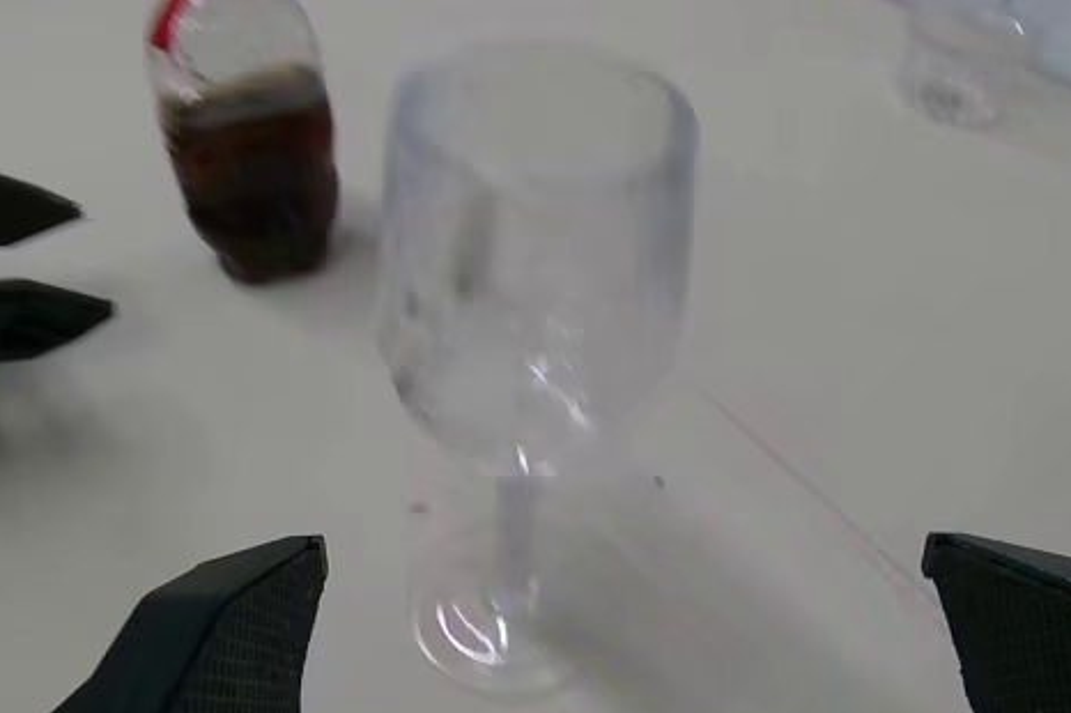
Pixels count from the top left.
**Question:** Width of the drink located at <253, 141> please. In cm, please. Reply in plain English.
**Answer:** The width of the drink located at <253, 141> is 6.1 centimetres.

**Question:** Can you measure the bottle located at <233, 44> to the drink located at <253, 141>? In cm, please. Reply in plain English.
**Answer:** Going straight from the bottle located at <233, 44> to the drink located at <253, 141> covers 3.6 centimetres.

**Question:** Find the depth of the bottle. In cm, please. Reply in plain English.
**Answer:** The distance from the camera to the bottle comes out to 33.8 centimetres.

